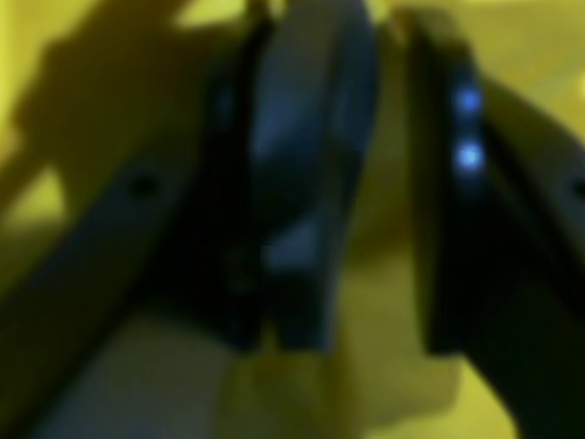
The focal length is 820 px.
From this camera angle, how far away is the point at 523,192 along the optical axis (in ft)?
0.288

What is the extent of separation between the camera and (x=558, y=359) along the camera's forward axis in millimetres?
79

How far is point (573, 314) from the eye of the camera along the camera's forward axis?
2.95 inches

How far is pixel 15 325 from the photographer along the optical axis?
0.071 meters
